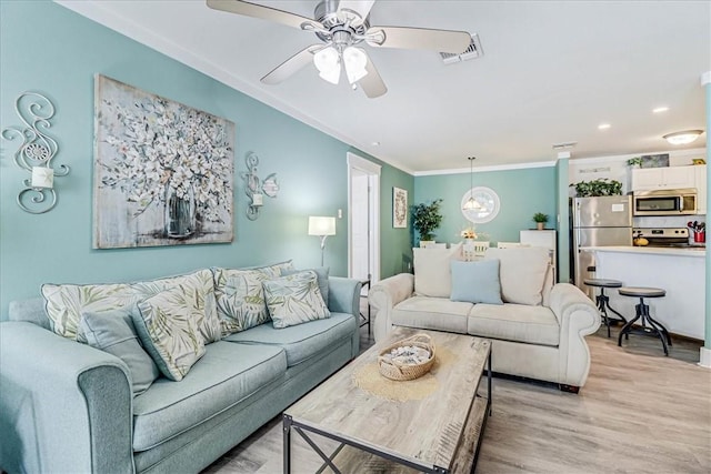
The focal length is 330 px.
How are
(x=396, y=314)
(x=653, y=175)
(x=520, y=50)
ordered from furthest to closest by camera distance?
(x=653, y=175) > (x=396, y=314) > (x=520, y=50)

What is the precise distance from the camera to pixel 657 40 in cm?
233

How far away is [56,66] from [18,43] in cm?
16

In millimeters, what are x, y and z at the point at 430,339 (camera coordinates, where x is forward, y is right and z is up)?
(1995, 448, -611)

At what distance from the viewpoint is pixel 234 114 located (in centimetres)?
287

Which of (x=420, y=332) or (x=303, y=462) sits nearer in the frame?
(x=303, y=462)

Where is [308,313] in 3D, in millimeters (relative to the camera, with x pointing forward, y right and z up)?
(2572, -364, -591)

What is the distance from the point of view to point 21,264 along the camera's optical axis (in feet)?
5.53

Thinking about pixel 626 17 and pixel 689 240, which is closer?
pixel 626 17

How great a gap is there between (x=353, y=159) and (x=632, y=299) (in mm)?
3872

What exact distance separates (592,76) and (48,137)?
3.90m

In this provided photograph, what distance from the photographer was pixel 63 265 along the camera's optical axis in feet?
6.04

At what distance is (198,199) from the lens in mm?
2531

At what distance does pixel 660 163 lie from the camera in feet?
18.1

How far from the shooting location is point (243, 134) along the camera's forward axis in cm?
296

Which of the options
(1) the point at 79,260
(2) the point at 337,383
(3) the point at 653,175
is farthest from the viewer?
(3) the point at 653,175

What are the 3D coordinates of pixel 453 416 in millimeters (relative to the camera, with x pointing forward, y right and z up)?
(1261, 371, -680)

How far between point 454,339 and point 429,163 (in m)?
4.95

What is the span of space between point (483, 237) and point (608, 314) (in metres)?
3.02

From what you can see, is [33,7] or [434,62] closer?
[33,7]

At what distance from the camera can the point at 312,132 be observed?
3.91m

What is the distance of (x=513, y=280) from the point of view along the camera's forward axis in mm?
3045

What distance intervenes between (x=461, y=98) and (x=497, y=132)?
1446mm
